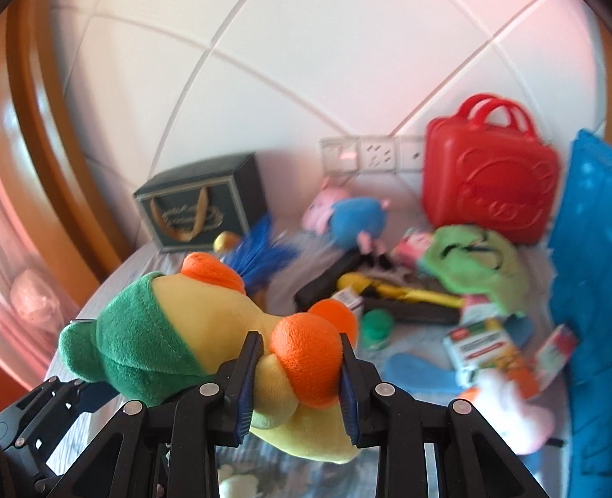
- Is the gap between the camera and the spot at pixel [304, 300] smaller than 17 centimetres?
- No.
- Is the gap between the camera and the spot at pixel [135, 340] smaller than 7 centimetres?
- No.
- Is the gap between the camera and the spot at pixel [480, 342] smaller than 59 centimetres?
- Yes.
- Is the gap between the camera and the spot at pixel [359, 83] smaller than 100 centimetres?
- Yes.
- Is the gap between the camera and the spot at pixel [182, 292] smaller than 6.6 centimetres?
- No.
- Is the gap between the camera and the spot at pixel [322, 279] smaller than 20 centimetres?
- No.
